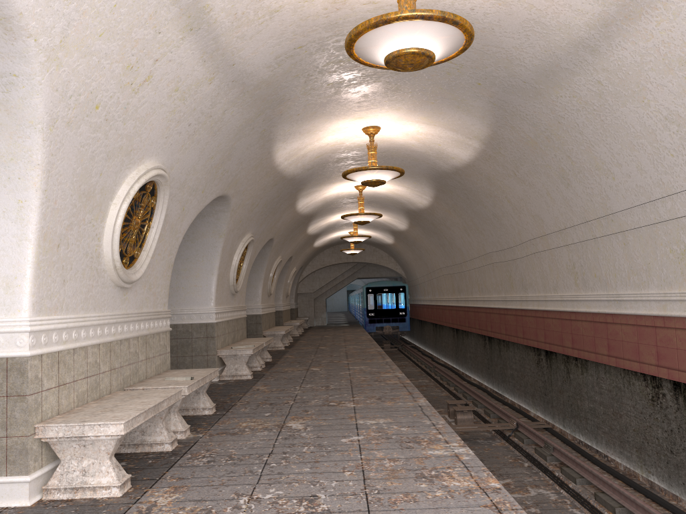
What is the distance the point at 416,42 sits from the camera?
441cm

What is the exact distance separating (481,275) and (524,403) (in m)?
3.50

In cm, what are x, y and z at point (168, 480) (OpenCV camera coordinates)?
(-128, 164, 435)

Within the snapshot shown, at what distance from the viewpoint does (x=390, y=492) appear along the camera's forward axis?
12.8 feet

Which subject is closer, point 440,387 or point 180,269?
point 180,269

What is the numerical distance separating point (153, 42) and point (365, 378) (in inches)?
257

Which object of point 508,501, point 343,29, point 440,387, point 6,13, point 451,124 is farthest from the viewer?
point 440,387

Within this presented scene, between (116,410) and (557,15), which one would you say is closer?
(116,410)

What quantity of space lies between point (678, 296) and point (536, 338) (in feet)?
15.1

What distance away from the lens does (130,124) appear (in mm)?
4821

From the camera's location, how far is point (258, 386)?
9073 mm

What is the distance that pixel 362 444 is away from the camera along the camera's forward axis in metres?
5.20

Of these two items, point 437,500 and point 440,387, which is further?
point 440,387

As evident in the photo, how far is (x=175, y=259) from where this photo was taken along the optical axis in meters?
9.92

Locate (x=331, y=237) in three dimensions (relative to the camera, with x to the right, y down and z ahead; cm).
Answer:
(-48, -81, 2434)

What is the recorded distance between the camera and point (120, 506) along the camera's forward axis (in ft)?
12.5

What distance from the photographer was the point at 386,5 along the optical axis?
555 cm

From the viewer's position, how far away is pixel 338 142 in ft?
33.1

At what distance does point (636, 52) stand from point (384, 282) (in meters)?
23.4

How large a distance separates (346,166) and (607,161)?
243 inches

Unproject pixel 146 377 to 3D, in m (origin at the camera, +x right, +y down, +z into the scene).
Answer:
(-2.10, 1.29, 6.35)

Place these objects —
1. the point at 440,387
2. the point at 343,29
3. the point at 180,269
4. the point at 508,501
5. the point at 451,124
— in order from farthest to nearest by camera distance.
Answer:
the point at 440,387, the point at 180,269, the point at 451,124, the point at 343,29, the point at 508,501

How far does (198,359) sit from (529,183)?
6002mm
